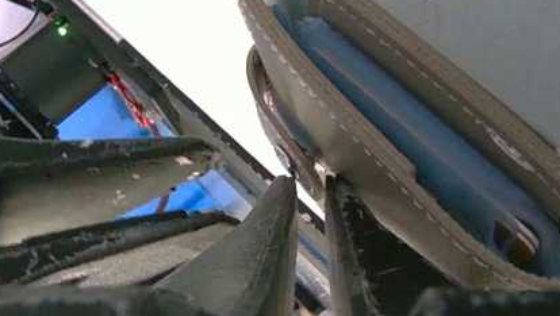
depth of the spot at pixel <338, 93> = 4 in
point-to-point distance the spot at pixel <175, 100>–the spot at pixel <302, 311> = 14 in
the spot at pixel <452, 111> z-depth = 4 in
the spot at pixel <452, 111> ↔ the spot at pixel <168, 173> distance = 3 in
